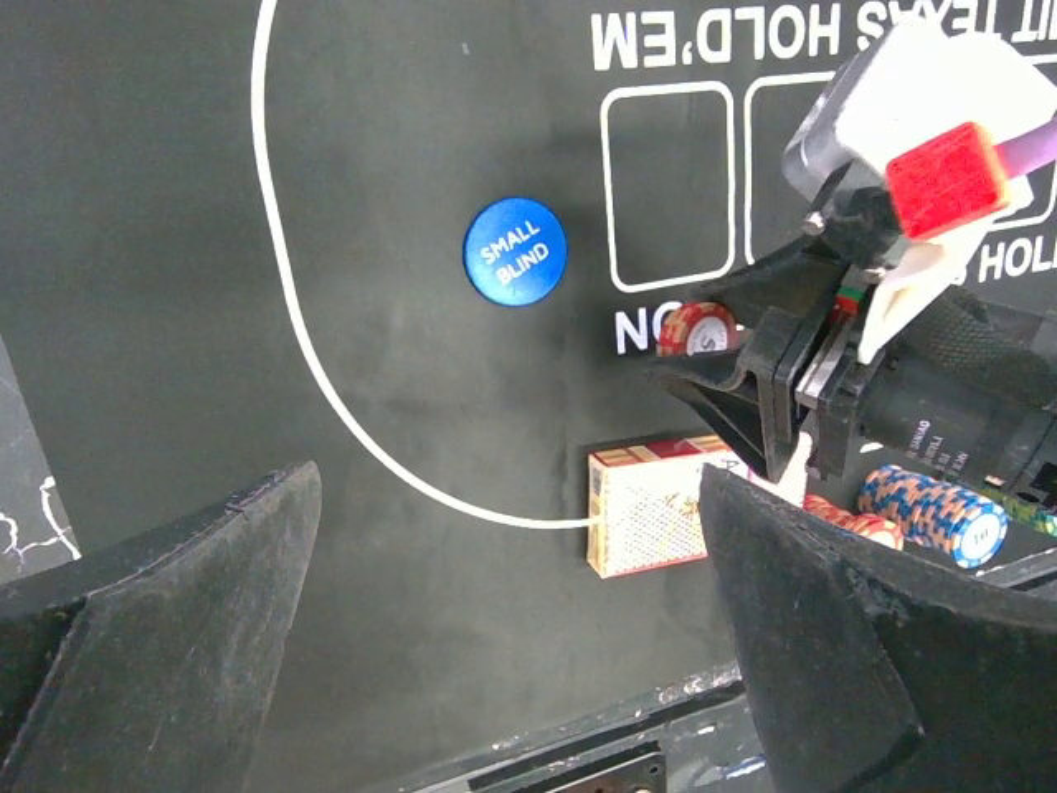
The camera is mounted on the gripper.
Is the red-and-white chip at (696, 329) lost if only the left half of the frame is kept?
yes
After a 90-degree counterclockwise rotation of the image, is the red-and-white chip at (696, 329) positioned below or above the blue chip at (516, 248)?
above
